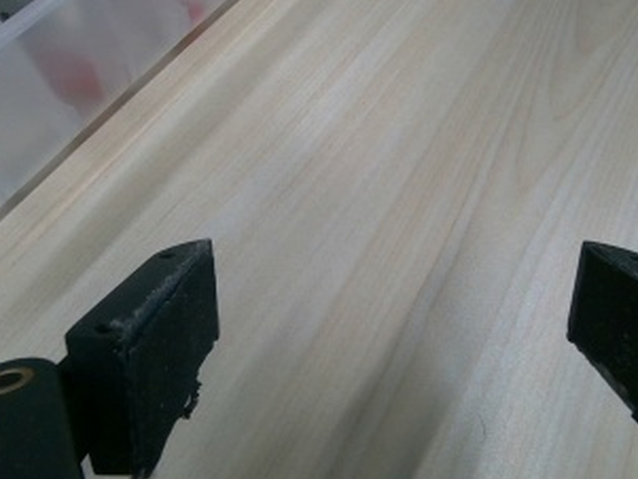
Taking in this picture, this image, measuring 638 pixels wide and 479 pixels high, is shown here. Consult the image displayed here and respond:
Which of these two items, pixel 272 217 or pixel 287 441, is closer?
pixel 287 441

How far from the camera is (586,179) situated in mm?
165

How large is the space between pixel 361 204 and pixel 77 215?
0.290 feet

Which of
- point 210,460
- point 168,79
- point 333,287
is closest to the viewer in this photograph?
point 210,460

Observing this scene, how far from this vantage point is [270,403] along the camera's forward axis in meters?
0.128

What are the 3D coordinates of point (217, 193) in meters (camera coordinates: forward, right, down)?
(0.152, -0.033, -0.015)

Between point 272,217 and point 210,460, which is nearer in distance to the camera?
point 210,460

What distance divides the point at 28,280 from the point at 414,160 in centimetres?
12.6

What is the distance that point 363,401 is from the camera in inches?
5.10

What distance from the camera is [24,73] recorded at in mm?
115

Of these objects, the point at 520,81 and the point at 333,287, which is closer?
the point at 333,287

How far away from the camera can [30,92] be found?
0.120 metres

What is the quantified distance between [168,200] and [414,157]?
0.085 metres

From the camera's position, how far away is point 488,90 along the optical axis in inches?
7.02

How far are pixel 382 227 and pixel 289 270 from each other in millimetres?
34

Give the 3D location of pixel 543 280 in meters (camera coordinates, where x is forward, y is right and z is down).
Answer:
(0.148, 0.075, 0.014)

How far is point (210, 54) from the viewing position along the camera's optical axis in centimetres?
17.5

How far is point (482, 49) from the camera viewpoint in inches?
7.37

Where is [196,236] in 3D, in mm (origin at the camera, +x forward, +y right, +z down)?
(146, -38, -1)

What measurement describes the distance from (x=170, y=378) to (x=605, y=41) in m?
0.223

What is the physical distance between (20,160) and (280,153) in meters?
0.075

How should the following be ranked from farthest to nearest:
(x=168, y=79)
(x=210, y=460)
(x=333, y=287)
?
(x=168, y=79), (x=333, y=287), (x=210, y=460)

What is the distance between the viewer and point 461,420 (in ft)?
0.423
